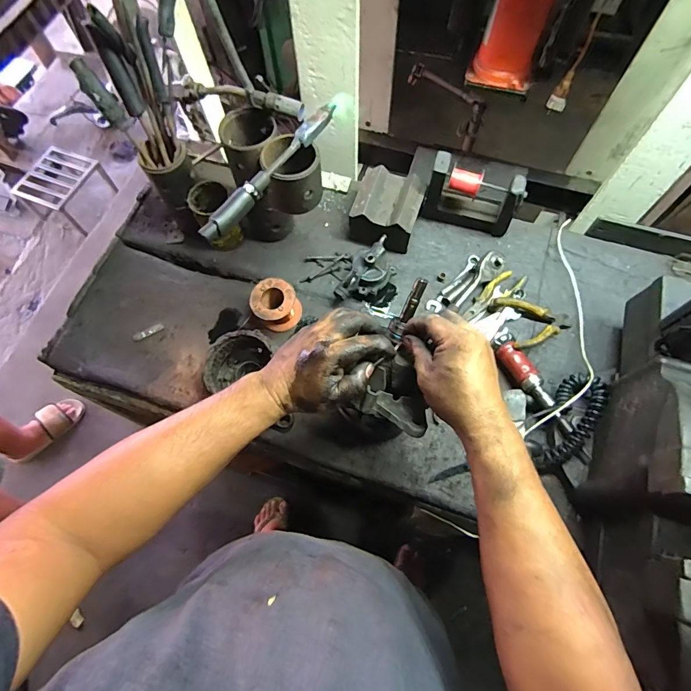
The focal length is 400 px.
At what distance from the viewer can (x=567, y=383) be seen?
0.65 metres

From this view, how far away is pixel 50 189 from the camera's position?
2.27 meters

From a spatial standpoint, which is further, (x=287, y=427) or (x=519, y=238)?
(x=519, y=238)

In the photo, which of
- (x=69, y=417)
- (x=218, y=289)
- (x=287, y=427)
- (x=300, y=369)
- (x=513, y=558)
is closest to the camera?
(x=513, y=558)

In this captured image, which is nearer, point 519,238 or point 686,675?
point 686,675

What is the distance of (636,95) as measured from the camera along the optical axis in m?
0.93

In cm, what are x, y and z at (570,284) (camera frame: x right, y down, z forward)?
(43.0, -11.6, 77.1)

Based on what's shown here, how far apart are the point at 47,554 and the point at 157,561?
1.00 metres

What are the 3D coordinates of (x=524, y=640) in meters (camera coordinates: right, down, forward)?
(0.144, 0.237, 0.324)

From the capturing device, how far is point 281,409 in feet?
1.49

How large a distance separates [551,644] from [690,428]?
10.19 inches

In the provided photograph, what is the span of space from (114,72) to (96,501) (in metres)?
0.61

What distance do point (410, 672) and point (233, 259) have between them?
28.84 inches

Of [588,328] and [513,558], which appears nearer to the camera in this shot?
[513,558]

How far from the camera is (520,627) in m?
0.33

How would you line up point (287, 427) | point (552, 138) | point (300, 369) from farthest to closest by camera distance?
point (552, 138) > point (287, 427) > point (300, 369)

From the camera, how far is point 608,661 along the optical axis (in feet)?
0.97

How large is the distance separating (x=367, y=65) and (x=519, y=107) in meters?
1.56

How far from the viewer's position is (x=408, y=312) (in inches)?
18.77

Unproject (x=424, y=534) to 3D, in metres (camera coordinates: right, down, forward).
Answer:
(0.274, 0.658, 1.401)

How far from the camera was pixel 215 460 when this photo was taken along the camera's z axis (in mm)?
423

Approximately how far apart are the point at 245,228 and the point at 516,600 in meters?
0.76

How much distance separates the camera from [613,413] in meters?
0.59
